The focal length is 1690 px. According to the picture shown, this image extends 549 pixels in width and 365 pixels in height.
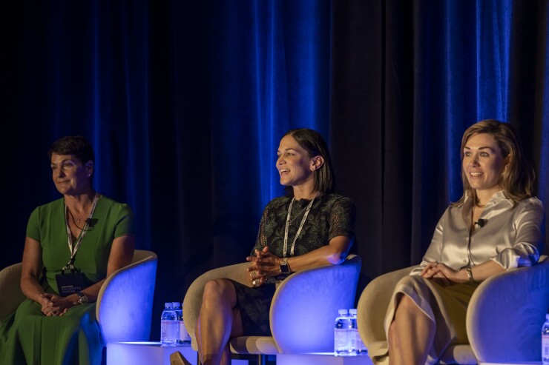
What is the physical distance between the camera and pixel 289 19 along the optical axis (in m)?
9.86

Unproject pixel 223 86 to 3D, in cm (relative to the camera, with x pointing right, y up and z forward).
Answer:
(-30, 57, 1005)

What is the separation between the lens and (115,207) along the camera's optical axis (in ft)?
30.0

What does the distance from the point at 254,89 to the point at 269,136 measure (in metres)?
0.30

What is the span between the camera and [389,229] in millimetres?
8375

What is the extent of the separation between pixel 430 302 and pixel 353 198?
2532mm

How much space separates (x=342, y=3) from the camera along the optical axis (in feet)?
29.3

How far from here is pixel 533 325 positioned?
6391mm

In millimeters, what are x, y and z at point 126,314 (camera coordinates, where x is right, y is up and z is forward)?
(-764, -682, 8703)

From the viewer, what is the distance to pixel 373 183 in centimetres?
867

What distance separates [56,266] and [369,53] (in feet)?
6.72

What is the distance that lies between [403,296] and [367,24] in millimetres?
2794

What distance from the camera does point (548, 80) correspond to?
754 cm

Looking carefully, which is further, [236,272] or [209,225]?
[209,225]

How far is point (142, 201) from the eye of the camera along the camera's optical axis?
10.9 meters

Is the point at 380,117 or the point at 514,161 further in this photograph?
the point at 380,117

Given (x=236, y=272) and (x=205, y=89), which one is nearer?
(x=236, y=272)

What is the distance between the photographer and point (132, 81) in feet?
36.0

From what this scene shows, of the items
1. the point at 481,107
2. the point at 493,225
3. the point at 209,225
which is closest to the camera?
the point at 493,225

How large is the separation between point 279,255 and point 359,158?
91cm

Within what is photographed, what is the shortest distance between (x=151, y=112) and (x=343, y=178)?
6.96 feet

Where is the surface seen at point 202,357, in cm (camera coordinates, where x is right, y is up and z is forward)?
(-31, -75, 724)

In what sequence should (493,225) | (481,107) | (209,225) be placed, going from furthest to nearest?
(209,225)
(481,107)
(493,225)
